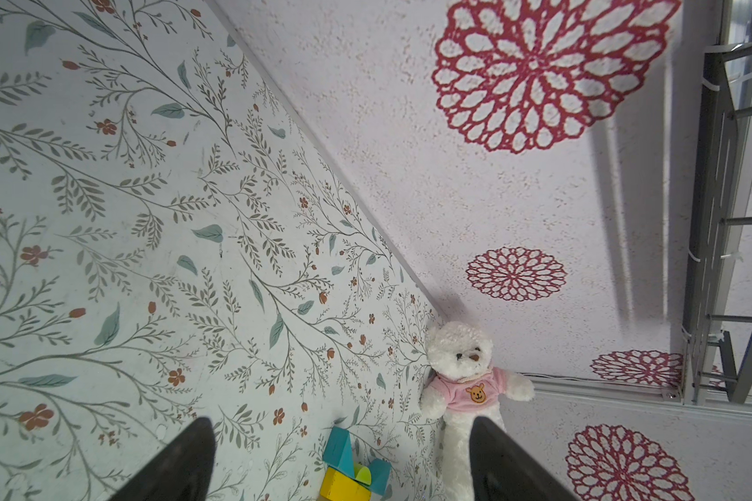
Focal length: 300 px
What depth does the camera see the teal triangles near (340,448) at in millimetres? Number only. Answer: 387
Need the left-right offset of the teal triangles near (340,448) wrt the fingertips. (Unit: millimetres) Answer: 9 left
How much should the hand move up or down, in its own frame, to line up with the teal triangles near (340,448) in millimetres? Answer: 288 down
